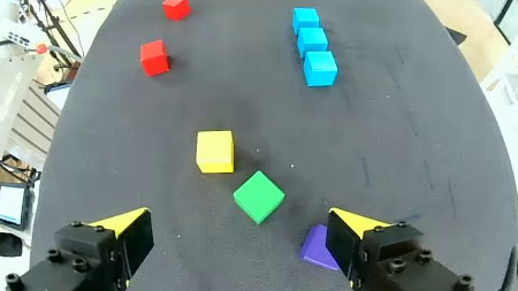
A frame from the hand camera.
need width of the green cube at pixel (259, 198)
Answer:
approx. 1.2 inches
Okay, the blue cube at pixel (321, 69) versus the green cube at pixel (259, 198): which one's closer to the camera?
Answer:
the green cube
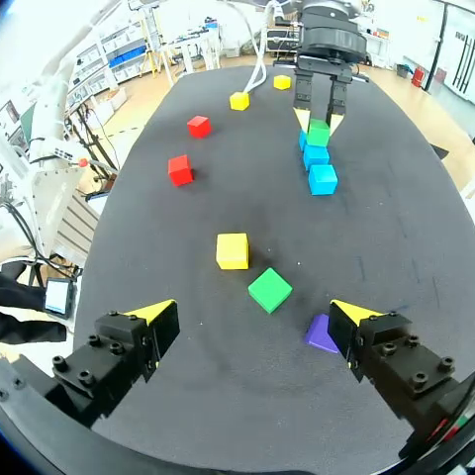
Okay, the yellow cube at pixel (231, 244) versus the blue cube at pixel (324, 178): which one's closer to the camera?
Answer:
the yellow cube
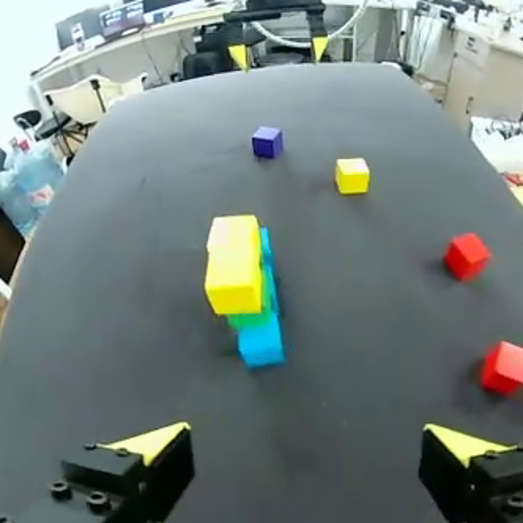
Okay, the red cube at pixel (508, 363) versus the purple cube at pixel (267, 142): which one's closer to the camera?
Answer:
the red cube
